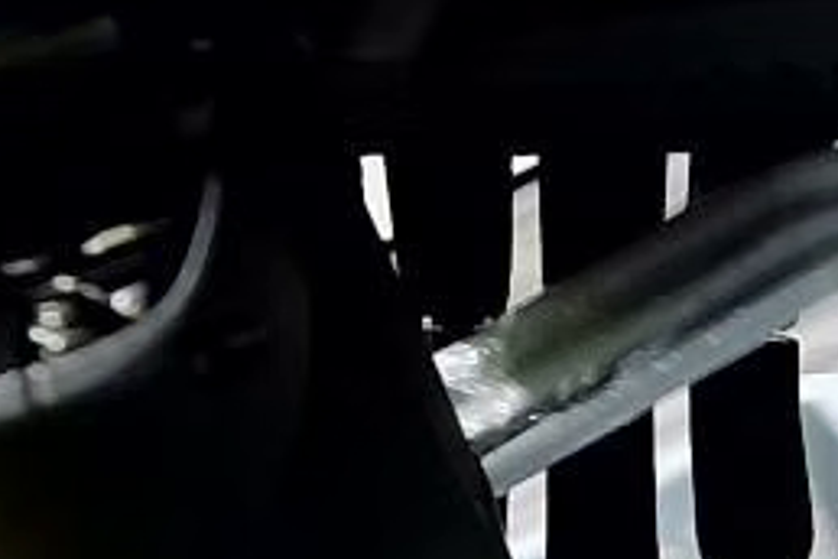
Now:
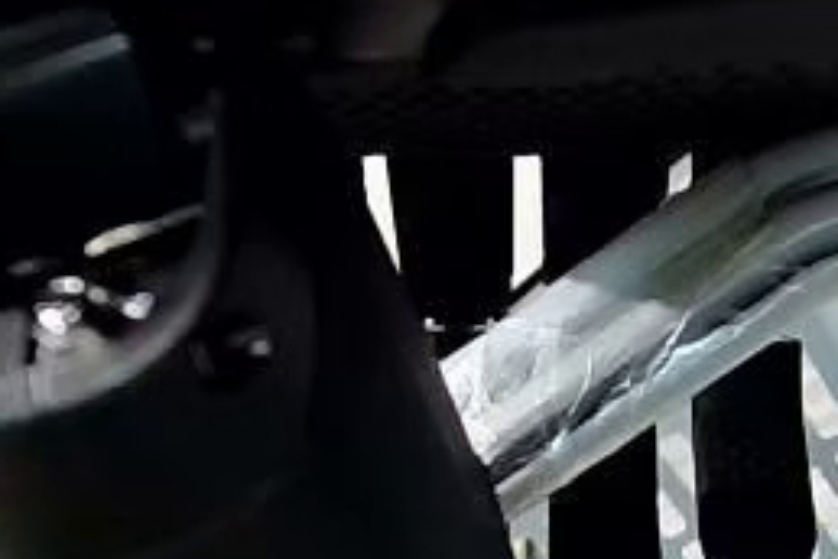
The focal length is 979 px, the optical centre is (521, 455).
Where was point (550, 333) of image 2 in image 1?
moved
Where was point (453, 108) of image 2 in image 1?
on the gripper
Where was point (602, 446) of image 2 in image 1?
moved
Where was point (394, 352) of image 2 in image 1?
on the gripper
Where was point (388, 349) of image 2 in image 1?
on the gripper
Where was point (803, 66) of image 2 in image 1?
on the gripper
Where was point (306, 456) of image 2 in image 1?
on the gripper
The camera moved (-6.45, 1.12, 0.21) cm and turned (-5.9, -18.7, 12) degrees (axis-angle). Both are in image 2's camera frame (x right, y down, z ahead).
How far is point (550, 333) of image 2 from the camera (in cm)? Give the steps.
Match in image 1: it moved, so can't triangulate
Estimated depth ≈ 9.9 cm
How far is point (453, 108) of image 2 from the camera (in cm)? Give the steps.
Match in image 1: it moves with the camera, so can't triangulate
Estimated depth ≈ 6.9 cm
